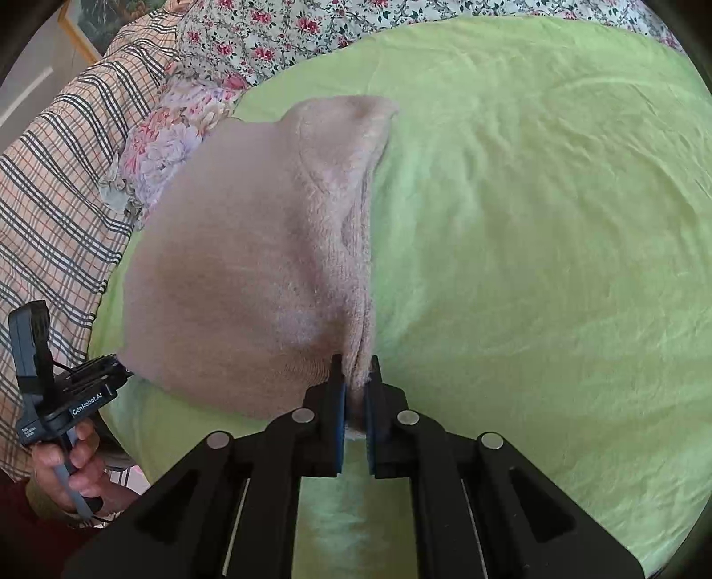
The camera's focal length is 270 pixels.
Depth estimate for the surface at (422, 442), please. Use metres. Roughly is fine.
About 0.07 metres from the camera.

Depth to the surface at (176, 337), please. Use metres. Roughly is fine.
0.15 metres from the camera.

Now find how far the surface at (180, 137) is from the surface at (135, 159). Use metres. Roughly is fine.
Just about 0.12 metres.

